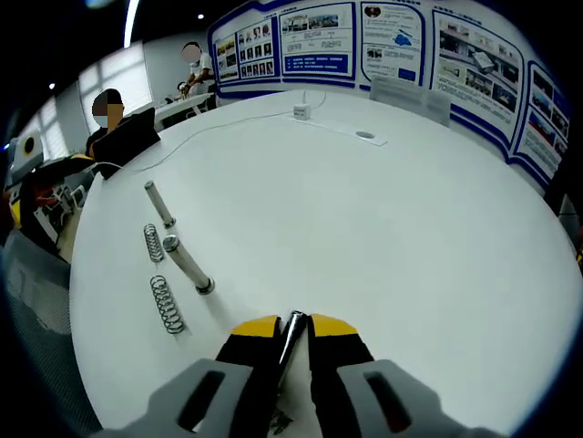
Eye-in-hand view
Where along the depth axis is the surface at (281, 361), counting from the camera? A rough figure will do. 4 inches.
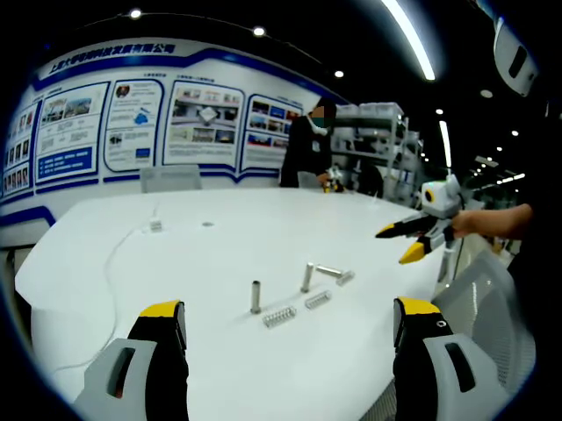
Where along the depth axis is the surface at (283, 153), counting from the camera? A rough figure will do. 105 inches.
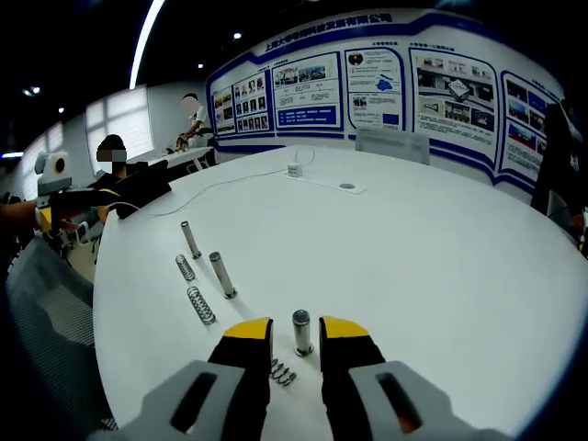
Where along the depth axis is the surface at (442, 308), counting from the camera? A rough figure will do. 6 inches.
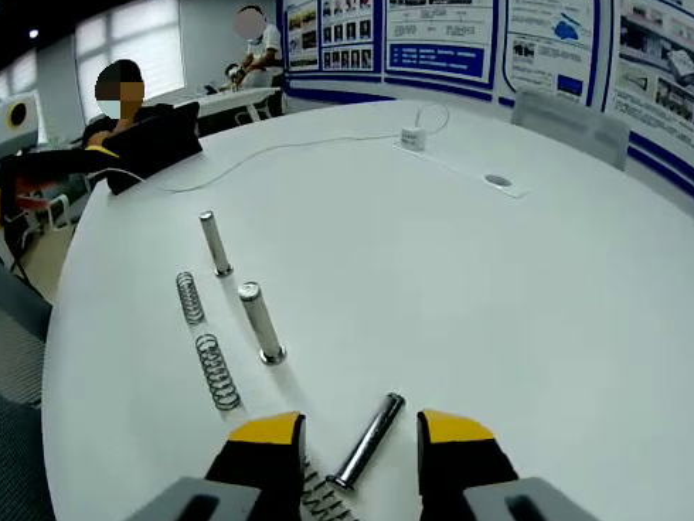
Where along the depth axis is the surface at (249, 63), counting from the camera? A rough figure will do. 86 inches.
